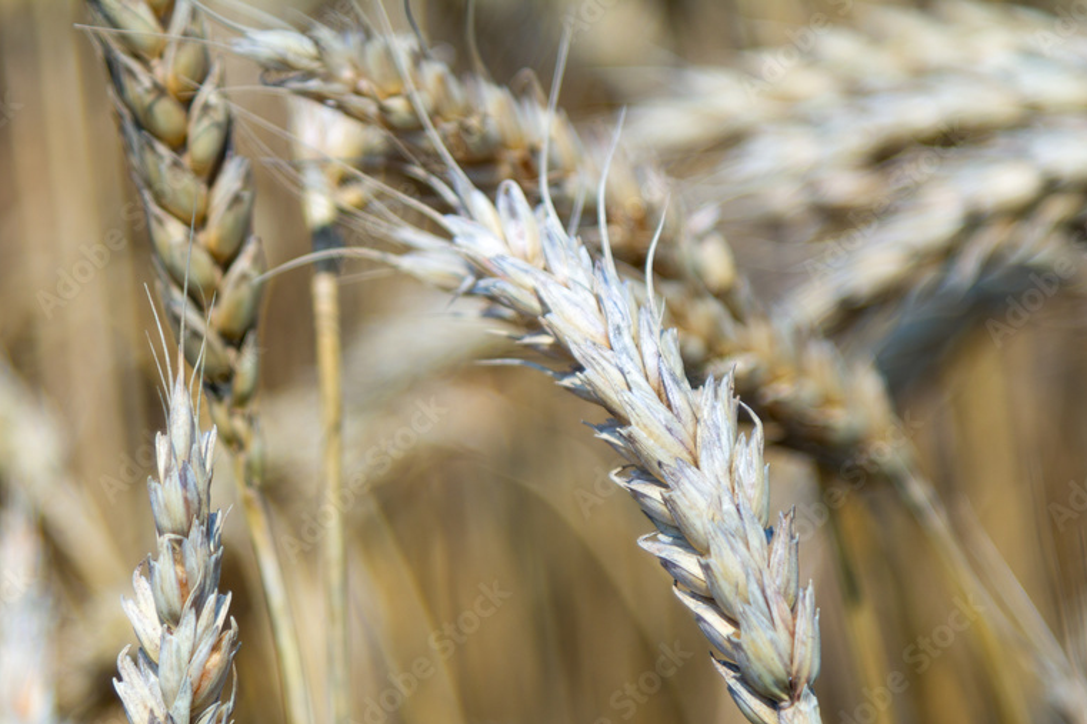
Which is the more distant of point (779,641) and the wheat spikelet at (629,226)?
The wheat spikelet at (629,226).
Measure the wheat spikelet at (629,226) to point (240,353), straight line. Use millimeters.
51 mm.
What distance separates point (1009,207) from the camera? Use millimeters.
159 mm.
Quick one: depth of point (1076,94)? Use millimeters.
165 mm.
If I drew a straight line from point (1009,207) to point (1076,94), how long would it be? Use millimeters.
24 mm.
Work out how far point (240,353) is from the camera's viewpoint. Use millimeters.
117 mm.
